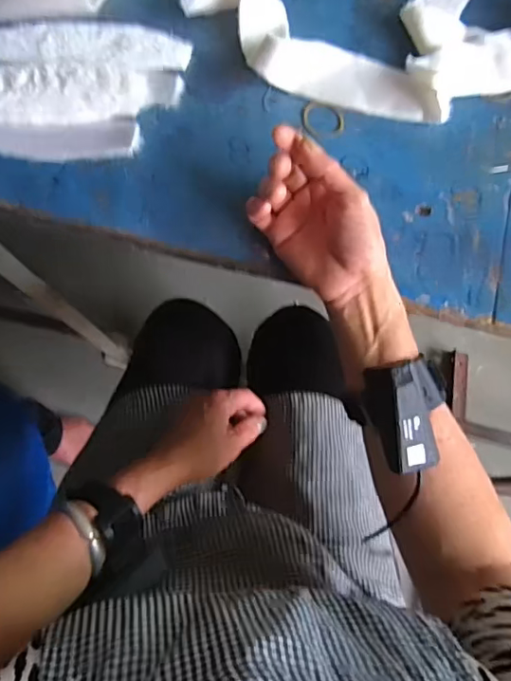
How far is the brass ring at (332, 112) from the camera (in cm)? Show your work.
Endpoints: (300, 120), (345, 120)
Real size ≈ 3.8 cm
Size in pixels = 345 − 300 = 45 px
Focal length ≈ 540 px
Distance = focal length × real size / size in pixels = 540 × 3.8 / 45 = 45.6 cm
